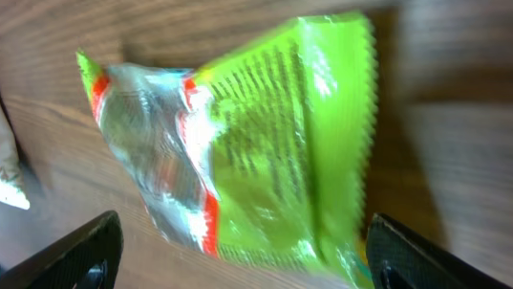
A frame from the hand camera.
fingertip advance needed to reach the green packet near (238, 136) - 36 mm.
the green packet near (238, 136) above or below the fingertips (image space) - Above.
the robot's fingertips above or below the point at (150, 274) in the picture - Above.
